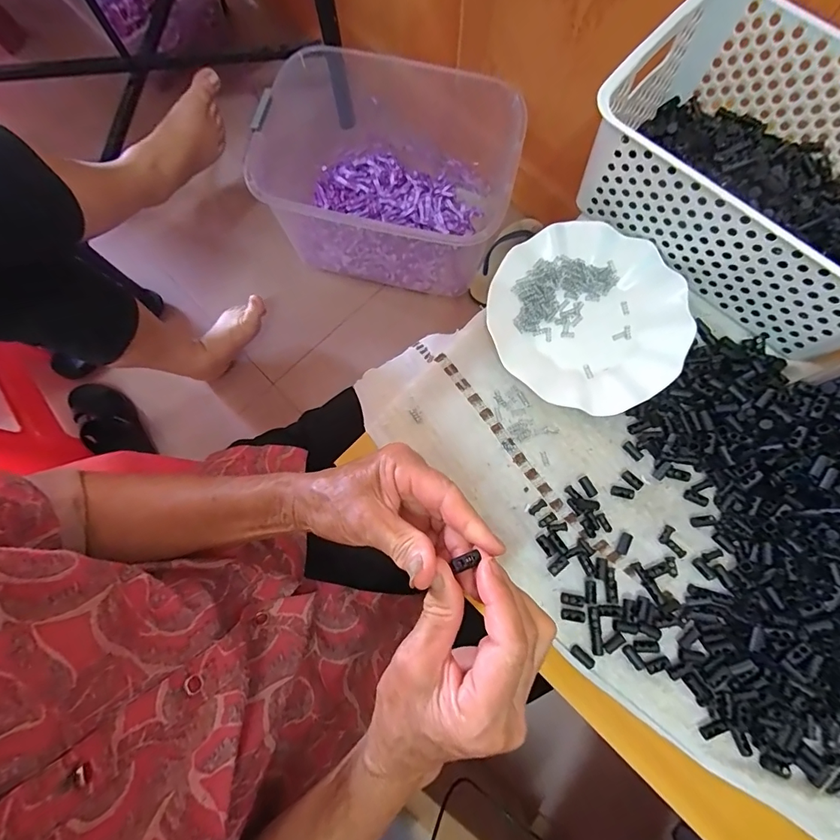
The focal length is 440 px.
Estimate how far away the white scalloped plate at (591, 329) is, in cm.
41.8
